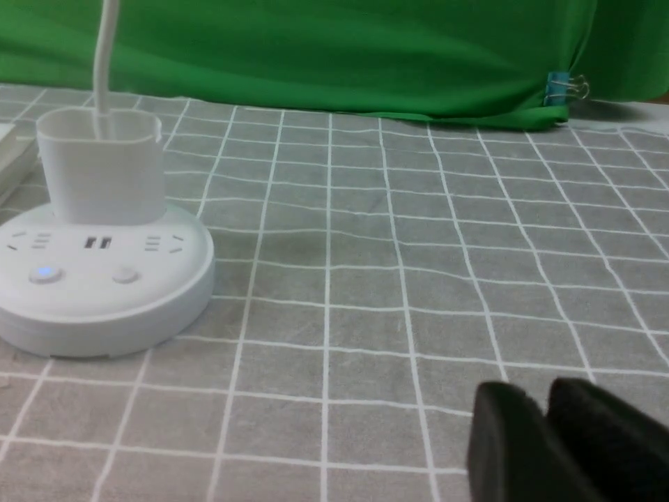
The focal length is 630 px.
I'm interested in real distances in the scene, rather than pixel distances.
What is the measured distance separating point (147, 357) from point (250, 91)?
0.377m

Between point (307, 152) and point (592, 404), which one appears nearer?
point (592, 404)

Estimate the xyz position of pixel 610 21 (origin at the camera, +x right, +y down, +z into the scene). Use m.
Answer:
(0.277, -0.232, 0.664)

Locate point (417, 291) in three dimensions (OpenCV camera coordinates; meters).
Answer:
(0.054, 0.026, 0.413)

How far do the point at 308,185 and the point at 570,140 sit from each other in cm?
29.8

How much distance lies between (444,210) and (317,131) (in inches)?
6.60

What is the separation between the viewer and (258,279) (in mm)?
404

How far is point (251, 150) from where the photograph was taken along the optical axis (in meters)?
0.559

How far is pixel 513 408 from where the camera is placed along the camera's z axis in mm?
107

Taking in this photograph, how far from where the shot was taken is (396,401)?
0.332 metres

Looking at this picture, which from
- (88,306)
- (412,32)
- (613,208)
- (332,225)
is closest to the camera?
(88,306)

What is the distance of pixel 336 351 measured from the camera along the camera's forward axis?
0.357 meters

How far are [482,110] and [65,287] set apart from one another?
47.0 centimetres

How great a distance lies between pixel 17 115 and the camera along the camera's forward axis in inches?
22.13

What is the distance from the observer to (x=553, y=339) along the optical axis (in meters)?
0.390

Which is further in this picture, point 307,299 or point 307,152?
point 307,152

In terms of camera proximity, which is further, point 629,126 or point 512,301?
point 629,126

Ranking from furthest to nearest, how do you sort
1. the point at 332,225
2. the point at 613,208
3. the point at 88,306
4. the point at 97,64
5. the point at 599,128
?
1. the point at 599,128
2. the point at 613,208
3. the point at 332,225
4. the point at 97,64
5. the point at 88,306

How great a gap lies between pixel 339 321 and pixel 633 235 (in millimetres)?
266

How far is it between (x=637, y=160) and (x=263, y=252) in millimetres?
406

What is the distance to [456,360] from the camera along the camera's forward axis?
0.364m

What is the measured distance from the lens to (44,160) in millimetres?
363

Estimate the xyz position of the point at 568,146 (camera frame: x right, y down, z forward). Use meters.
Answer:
(0.229, -0.103, 0.642)
